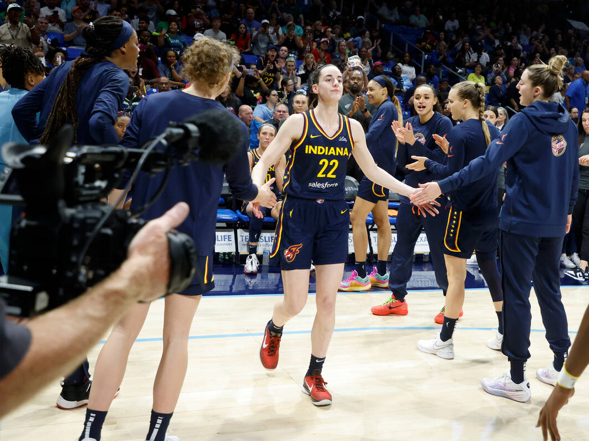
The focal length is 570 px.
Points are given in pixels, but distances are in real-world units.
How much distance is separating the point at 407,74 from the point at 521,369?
11.7 meters

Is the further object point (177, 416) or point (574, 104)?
point (574, 104)

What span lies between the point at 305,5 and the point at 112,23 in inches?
534

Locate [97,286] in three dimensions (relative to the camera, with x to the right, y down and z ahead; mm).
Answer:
(-353, 118, 1035)

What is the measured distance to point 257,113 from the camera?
9397 millimetres

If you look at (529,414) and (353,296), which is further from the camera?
(353,296)

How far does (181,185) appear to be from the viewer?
264cm

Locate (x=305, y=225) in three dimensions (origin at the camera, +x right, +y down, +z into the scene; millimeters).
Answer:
(71, 33, 3644)

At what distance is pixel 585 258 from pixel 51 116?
7.26 m

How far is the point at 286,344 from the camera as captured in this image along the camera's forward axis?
4.61 metres

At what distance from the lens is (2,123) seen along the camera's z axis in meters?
3.49

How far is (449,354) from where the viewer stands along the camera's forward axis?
4.47 meters

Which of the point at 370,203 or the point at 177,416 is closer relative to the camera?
the point at 177,416

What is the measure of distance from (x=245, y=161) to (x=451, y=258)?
2.29 meters

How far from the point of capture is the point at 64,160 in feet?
3.39

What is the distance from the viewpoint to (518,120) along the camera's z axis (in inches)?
140

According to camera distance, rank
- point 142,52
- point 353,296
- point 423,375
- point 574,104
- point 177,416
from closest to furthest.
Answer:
point 177,416 → point 423,375 → point 353,296 → point 142,52 → point 574,104

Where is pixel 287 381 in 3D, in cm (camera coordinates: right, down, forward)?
(-4, 111, 392)

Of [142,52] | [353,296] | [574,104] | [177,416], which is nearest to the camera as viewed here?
[177,416]

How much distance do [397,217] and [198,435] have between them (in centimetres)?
311

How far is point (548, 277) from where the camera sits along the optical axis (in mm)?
3768

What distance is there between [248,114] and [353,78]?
198 centimetres

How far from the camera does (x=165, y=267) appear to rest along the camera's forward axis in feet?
3.53
